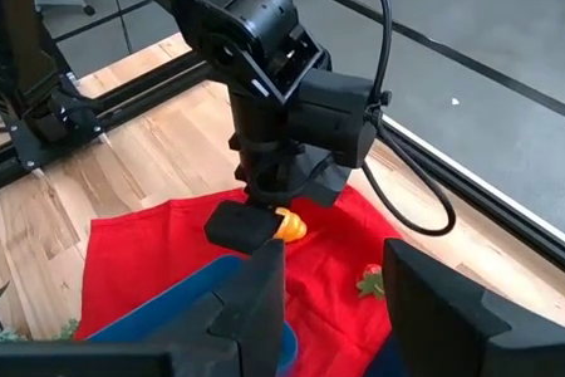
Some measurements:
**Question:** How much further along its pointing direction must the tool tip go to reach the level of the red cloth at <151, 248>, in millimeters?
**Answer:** 351 mm

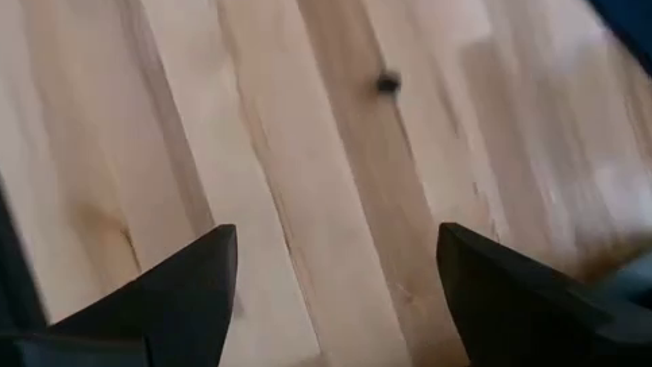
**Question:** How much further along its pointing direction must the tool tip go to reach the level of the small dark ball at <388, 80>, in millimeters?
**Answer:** 186 mm

